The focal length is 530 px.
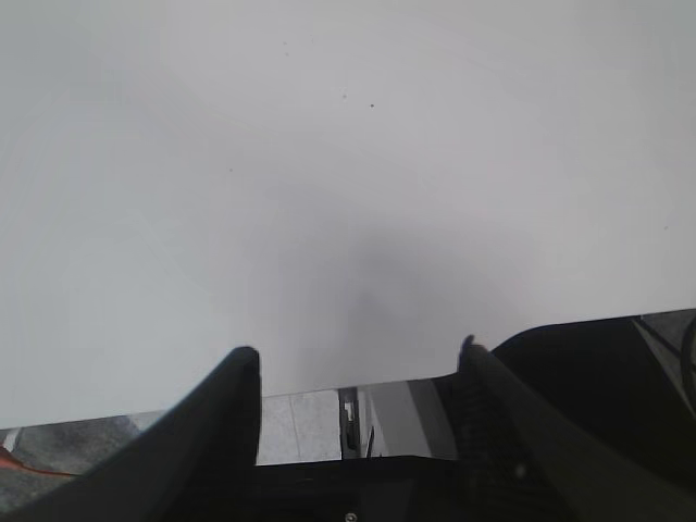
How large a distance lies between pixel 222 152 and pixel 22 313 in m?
0.142

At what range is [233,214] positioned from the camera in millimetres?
287

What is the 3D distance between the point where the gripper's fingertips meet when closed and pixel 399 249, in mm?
179

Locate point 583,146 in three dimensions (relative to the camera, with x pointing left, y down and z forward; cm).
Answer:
(-12.6, -5.2, 28.8)

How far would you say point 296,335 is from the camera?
0.304 metres

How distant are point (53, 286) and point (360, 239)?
0.168 meters

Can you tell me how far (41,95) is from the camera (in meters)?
0.271

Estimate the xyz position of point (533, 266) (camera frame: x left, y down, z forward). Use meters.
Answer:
(-0.104, 0.013, 0.302)

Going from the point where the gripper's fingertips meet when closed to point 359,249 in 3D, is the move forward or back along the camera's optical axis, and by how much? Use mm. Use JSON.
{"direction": "forward", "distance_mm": 174}

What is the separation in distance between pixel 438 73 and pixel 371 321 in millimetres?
139

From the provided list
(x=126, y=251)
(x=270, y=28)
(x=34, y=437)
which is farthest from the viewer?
(x=34, y=437)

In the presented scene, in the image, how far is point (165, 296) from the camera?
11.63 inches

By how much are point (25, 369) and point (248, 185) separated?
6.43 inches

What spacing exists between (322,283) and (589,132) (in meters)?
0.165

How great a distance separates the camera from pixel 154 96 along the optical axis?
273 mm

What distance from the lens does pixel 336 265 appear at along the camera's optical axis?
0.296 metres

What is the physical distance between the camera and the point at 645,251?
303 millimetres

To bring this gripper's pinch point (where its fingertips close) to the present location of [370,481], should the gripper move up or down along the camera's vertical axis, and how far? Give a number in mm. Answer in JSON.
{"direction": "down", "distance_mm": 105}

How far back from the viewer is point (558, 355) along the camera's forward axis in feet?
1.048

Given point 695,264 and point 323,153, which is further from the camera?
point 695,264

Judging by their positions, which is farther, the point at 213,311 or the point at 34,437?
the point at 34,437

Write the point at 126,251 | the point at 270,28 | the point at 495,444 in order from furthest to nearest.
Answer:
the point at 126,251, the point at 270,28, the point at 495,444

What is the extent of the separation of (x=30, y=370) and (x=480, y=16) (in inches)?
12.11

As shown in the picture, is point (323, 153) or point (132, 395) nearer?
point (323, 153)

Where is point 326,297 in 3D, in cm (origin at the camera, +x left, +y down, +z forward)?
(1.2, 3.0, 30.0)

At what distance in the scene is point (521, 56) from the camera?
0.906 ft

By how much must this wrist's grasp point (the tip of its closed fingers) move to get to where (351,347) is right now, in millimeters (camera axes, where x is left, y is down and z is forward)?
(0, 28, 186)
